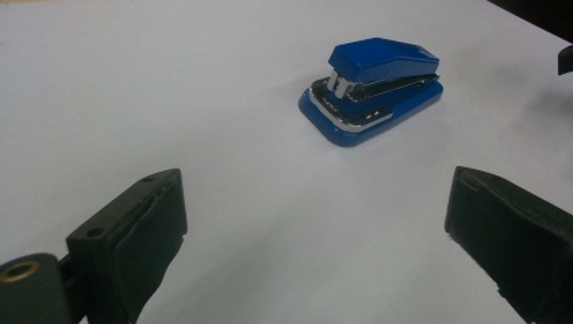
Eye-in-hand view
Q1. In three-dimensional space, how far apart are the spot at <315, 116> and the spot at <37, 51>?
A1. Estimated: 20.0 cm.

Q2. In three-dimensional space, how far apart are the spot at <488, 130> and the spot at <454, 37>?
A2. Estimated: 16.8 cm.

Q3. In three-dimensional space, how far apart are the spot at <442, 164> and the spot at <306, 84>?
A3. Estimated: 11.9 cm.

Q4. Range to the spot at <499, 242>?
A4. Close to 7.3 cm.

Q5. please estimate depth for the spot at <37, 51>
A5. Looks like 20.3 cm.

